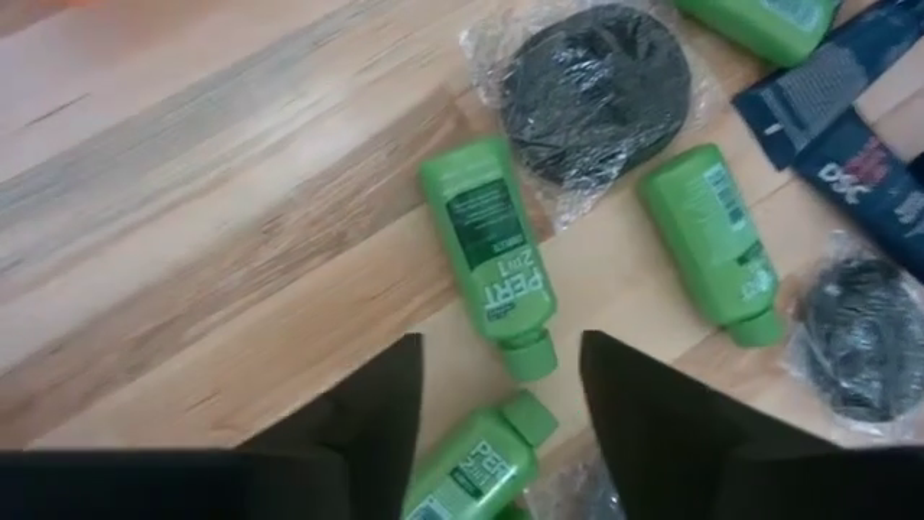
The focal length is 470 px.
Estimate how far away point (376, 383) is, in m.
0.077
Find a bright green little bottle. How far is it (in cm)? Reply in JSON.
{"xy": [480, 468], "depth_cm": 18.8}
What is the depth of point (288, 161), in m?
0.193
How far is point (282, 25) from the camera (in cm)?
19.0
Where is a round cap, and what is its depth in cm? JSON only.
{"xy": [758, 331], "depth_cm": 21.6}
